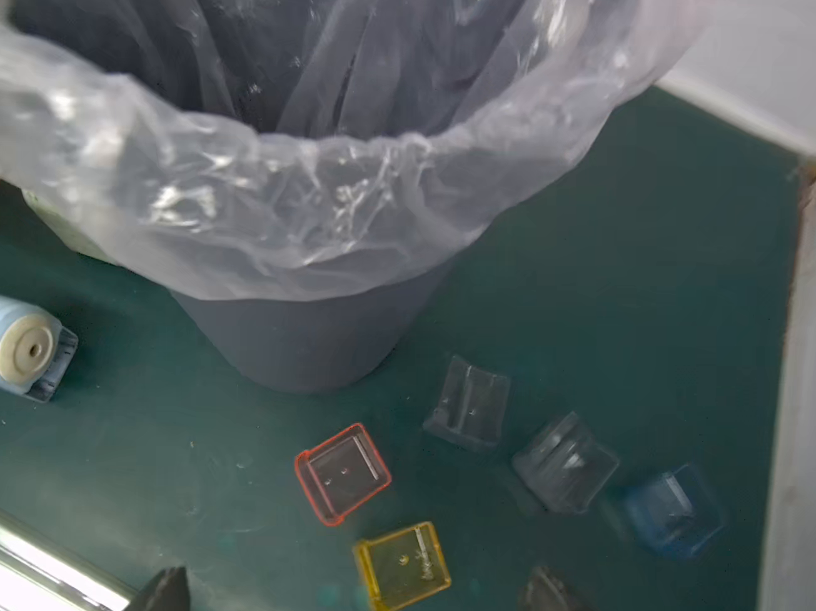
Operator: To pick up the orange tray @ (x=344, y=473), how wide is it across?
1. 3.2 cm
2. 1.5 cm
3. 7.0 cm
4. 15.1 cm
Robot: 3
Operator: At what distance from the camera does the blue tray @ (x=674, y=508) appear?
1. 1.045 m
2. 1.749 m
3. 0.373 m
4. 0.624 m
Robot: 3
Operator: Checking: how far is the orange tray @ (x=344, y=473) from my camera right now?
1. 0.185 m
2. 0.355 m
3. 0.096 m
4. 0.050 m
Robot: 2
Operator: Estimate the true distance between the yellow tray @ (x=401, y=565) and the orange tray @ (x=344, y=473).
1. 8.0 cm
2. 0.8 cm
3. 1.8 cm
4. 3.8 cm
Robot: 1
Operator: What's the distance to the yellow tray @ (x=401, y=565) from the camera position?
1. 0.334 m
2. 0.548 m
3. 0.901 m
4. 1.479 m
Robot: 1
